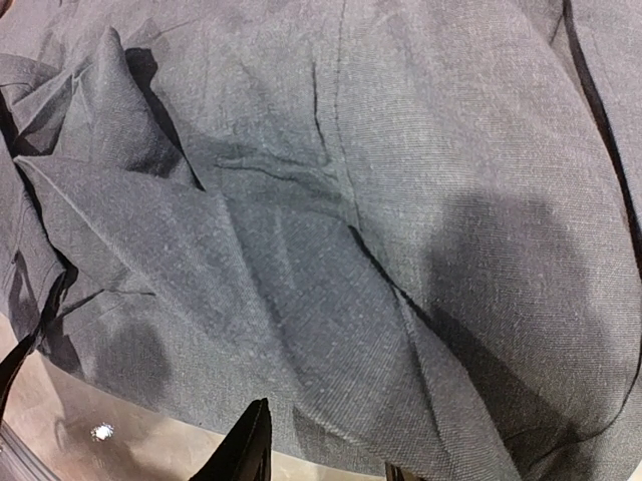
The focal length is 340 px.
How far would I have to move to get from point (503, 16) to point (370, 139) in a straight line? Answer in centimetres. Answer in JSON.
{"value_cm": 4.6}

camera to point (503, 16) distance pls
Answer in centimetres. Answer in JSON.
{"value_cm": 6.1}

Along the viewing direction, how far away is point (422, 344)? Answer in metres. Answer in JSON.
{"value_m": 0.086}

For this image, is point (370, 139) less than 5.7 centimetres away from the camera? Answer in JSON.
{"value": false}

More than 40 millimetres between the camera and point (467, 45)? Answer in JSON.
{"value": true}

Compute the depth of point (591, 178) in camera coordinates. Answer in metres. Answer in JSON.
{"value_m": 0.060}

